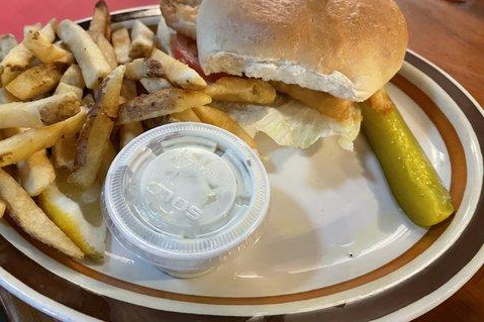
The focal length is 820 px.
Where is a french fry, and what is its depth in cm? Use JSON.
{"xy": [97, 129], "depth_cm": 36.0}
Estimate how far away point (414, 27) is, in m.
0.54
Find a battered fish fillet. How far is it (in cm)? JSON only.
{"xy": [183, 8], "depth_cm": 44.5}
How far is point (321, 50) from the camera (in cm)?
38.9
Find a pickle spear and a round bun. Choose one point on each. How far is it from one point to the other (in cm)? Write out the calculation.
Pickle spear: at (404, 163), depth ~ 39.7 cm
Round bun: at (302, 29), depth ~ 39.1 cm
Difference in the image plane ~ 8.1 cm
Depth difference = 39.7 - 39.1 = 0.6 cm
Distance = sqrt(difference in the image plane**2 + depth difference**2) = sqrt(8.1**2 + 0.6**2) = 8.1 cm
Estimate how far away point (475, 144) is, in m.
0.41
